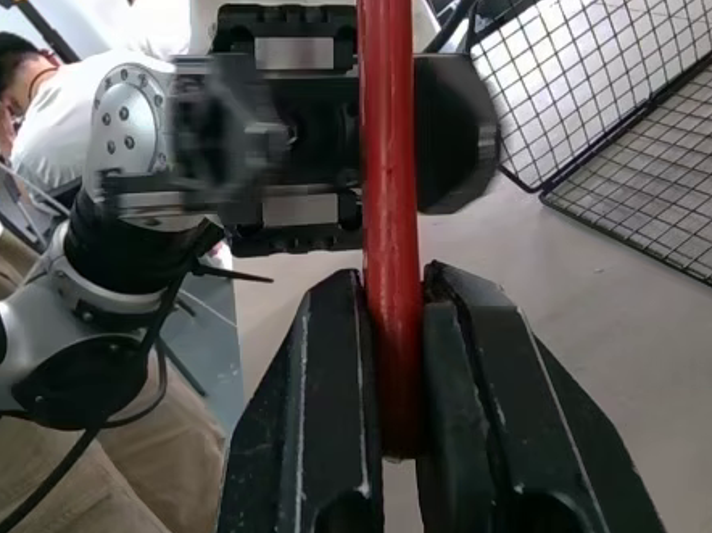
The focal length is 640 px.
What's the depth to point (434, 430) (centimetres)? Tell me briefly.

About 6.9 centimetres.

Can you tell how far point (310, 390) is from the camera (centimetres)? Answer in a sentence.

I'd estimate 6.7 centimetres.

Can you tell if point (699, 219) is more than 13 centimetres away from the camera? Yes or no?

yes

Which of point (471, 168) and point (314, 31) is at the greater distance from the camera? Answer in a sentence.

Point (314, 31) is deeper.

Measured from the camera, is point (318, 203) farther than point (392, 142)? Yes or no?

yes

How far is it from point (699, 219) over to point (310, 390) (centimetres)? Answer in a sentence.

They're about 29.2 centimetres apart.

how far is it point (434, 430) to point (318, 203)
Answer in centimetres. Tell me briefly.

Estimated: 9.3 centimetres.

